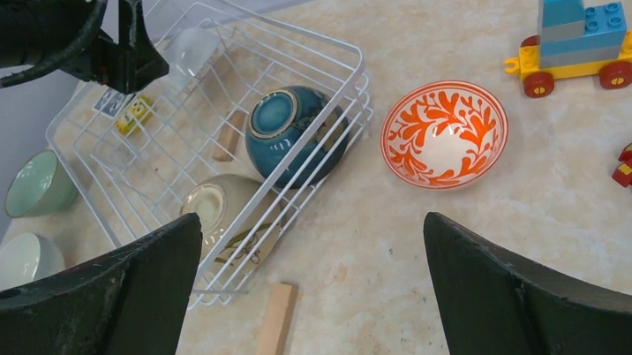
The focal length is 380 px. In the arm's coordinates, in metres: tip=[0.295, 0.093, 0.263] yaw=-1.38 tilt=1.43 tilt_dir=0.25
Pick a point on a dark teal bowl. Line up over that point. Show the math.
Dark teal bowl: at (287, 109)
Spot straight below the gripper: (430, 320)
Gap right in the image ≈ -0.100 m
Gap up in the image ≈ 0.201 m
Image right, in the arm's axes = (cos(yaw), sin(yaw)) = (cos(-1.38), sin(-1.38)) = (0.190, -0.982)
Image up, in the arm's axes = (-sin(yaw), cos(yaw)) = (0.982, 0.190)
Move = gap right · image right + gap up · image up = -0.100 · (0.190, -0.982) + 0.201 · (0.982, 0.190) = (0.178, 0.136) m
New position = tip + move = (0.295, 0.093) + (0.178, 0.136) = (0.473, 0.229) m
Distance to move = √(0.178² + 0.136²) = 0.224 m
Lined up before moving (within 0.02 m)? 0.224 ≥ 0.02, so no
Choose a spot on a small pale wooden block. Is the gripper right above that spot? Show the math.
Small pale wooden block: at (274, 332)
Spot straight below the gripper: (430, 320)
Gap right in the image ≈ -0.154 m
Gap up in the image ≈ -0.002 m
Image right, in the arm's axes = (cos(yaw), sin(yaw)) = (cos(-1.38), sin(-1.38)) = (0.190, -0.982)
Image up, in the arm's axes = (-sin(yaw), cos(yaw)) = (0.982, 0.190)
Move = gap right · image right + gap up · image up = -0.154 · (0.190, -0.982) + (-0.002) · (0.982, 0.190) = (-0.031, 0.151) m
New position = tip + move = (0.295, 0.093) + (-0.031, 0.151) = (0.264, 0.244) m
Distance to move = √((-0.031)² + 0.151²) = 0.154 m
Lined up (within 0.02 m)? 0.154 ≥ 0.02, so no
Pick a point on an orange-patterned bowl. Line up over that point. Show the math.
Orange-patterned bowl: at (445, 123)
Spot straight below the gripper: (430, 320)
Gap right in the image ≈ 0.049 m
Gap up in the image ≈ 0.188 m
Image right, in the arm's axes = (cos(yaw), sin(yaw)) = (cos(-1.38), sin(-1.38)) = (0.190, -0.982)
Image up, in the arm's axes = (-sin(yaw), cos(yaw)) = (0.982, 0.190)
Move = gap right · image right + gap up · image up = 0.049 · (0.190, -0.982) + 0.188 · (0.982, 0.190) = (0.194, -0.012) m
New position = tip + move = (0.295, 0.093) + (0.194, -0.012) = (0.489, 0.081) m
Distance to move = √(0.194² + (-0.012)²) = 0.194 m
Lined up before moving (within 0.02 m)? 0.194 ≥ 0.02, so no
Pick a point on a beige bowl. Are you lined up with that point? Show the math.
Beige bowl: at (216, 200)
Spot straight below the gripper: (430, 320)
Gap right in the image ≈ -0.183 m
Gap up in the image ≈ 0.116 m
Image right, in the arm's axes = (cos(yaw), sin(yaw)) = (cos(-1.38), sin(-1.38)) = (0.190, -0.982)
Image up, in the arm's axes = (-sin(yaw), cos(yaw)) = (0.982, 0.190)
Move = gap right · image right + gap up · image up = -0.183 · (0.190, -0.982) + 0.116 · (0.982, 0.190) = (0.079, 0.202) m
New position = tip + move = (0.295, 0.093) + (0.079, 0.202) = (0.374, 0.295) m
Distance to move = √(0.079² + 0.202²) = 0.217 m
Lined up (within 0.02 m)? 0.217 ≥ 0.02, so no
